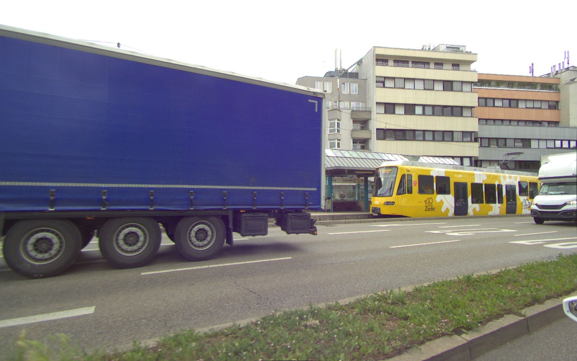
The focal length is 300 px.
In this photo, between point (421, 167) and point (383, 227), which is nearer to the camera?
point (383, 227)

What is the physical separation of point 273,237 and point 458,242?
5.45m

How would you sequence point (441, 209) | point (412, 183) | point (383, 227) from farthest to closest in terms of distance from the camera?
point (441, 209), point (412, 183), point (383, 227)

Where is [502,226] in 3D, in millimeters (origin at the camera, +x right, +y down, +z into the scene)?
(8955, 1800, 12514)

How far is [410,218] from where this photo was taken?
16768mm

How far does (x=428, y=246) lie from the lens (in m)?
7.88

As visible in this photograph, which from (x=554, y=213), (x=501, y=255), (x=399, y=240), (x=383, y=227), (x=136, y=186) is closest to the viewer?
(x=136, y=186)

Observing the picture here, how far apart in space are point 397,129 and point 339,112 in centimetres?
4085

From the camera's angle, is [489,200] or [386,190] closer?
[386,190]

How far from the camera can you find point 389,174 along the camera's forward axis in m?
18.9

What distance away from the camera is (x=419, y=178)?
22.3m

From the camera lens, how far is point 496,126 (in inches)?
2073

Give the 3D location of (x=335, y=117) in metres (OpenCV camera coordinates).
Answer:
(1.20, -1.67, 7.90)

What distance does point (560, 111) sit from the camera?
186 ft

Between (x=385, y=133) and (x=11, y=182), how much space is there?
44.9 m

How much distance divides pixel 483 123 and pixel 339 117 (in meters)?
55.9

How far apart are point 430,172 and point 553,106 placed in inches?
2328

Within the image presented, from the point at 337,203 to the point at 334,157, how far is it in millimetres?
1173

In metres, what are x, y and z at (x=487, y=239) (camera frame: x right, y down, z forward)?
(6.11, 1.69, 9.19)

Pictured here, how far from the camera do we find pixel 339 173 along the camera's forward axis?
7856 mm

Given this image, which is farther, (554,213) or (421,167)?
(421,167)

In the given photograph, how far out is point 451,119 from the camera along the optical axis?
1823 inches

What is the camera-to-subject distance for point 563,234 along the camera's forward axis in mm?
10132
